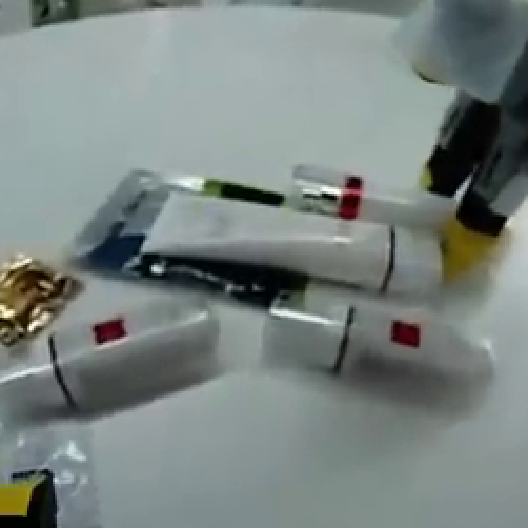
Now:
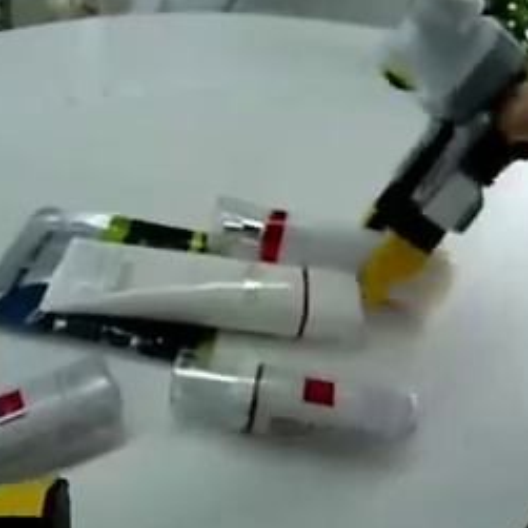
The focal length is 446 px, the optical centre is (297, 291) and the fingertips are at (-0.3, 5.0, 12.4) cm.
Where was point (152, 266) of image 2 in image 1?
[248, 219]
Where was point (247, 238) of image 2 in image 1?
[324, 203]
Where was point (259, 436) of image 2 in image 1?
[347, 375]
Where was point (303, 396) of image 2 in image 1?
[391, 337]
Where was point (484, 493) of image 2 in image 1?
out of view
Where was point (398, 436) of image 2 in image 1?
[478, 380]
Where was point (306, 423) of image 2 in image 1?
[392, 363]
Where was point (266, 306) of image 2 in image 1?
[354, 256]
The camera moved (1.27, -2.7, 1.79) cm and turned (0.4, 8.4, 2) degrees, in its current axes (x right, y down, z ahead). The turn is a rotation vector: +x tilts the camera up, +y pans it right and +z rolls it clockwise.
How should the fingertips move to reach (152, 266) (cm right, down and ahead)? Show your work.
Same point in image 1: (248, 219)
Lens distortion: small
With the camera's turn undone = (248, 219) rotated by (-0.4, -8.4, -2) degrees = (178, 223)
Shift in y = 223 − 266 = -43 px
Pixels from centre = 223 − 291 = -68 px
Depth = (focal length × move down − pixels from centre × move ahead) ÷ shift = (446 × (-2.7) − (-68) × 1.79) ÷ (-43) = (-1204.2 − (-121.72)) ÷ (-43) = -1082.48 ÷ (-43) = 25.2 cm
Right of the camera ≈ -8.5 cm
Down from the camera ≈ -1.5 cm
Offset = (right, down, depth) − fingertips = (-8.5, -1.5, 25.2) − (-0.3, 5.0, 12.4) = (-8.2, -6.5, 12.8) cm
Would closing now pinch that exact spot? no
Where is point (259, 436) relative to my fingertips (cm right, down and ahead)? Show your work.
Same point in image 1: (347, 375)
Lens distortion: too large to triangulate
Estimated depth ≈ 21.5 cm
Right of the camera ≈ -1.9 cm
Down from the camera ≈ 7.3 cm
Offset = (right, down, depth) − fingertips = (-1.9, 7.3, 21.5) − (-0.3, 5.0, 12.4) = (-1.6, 2.3, 9.1) cm
Would closing now pinch that exact spot? no
